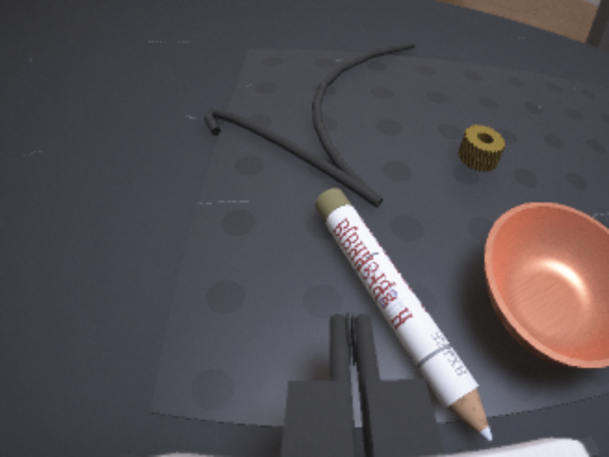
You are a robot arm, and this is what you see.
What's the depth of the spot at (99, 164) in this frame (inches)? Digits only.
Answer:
9.2
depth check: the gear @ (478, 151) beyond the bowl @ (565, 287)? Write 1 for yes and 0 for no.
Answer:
1
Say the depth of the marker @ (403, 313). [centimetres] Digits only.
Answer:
15.5
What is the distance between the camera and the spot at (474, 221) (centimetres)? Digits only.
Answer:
20.4
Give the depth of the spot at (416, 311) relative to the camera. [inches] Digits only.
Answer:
6.1
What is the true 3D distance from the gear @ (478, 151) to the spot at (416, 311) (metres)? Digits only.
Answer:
0.117
